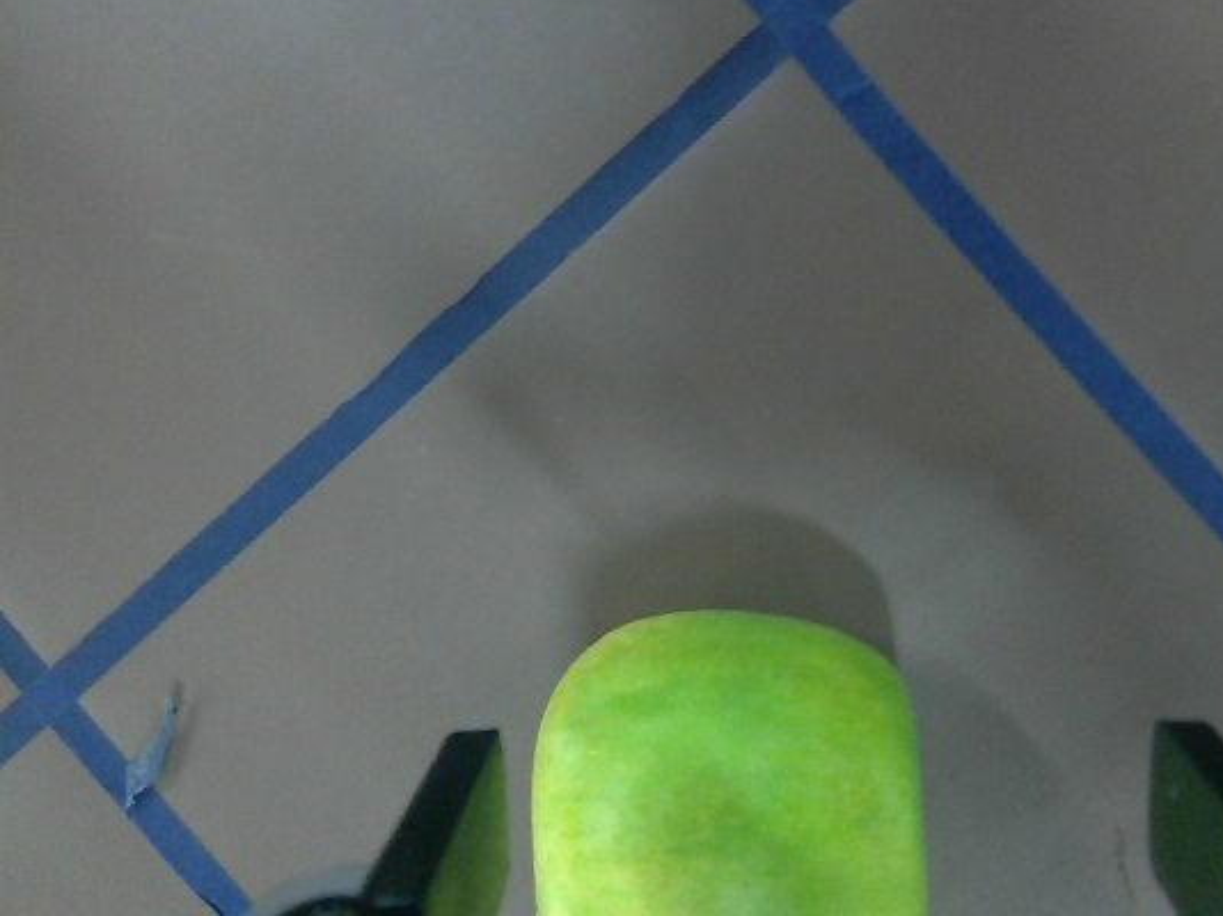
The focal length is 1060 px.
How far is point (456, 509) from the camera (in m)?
0.243
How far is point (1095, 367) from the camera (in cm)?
23.1
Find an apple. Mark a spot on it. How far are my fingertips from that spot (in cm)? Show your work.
Where the fingertips would meet: pixel (821, 751), depth ~ 16.0 cm
Apple: pixel (729, 772), depth ~ 19.6 cm
Forward = object depth - fingertip depth = 19.6 - 16.0 = 3.6 cm
Right of the fingertips ~ -1.4 cm
Down from the fingertips ~ 1.7 cm
Total distance = sqrt(forward**2 + right**2 + down**2) = sqrt(3.6**2 + (-1.4)**2 + 1.7**2) = 4.2 cm
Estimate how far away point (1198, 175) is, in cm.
22.7
